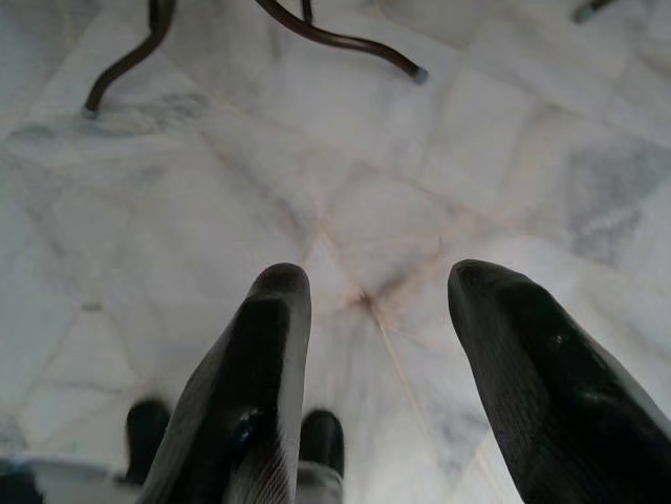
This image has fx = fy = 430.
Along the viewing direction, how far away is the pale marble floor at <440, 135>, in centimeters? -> about 78 centimeters
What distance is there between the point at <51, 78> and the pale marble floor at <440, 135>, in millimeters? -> about 787 millimeters
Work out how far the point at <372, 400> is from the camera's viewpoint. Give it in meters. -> about 0.64 meters
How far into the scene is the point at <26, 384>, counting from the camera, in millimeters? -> about 685 millimeters
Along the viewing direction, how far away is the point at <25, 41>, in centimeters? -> about 88 centimeters
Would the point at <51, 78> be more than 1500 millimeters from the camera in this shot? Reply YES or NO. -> NO
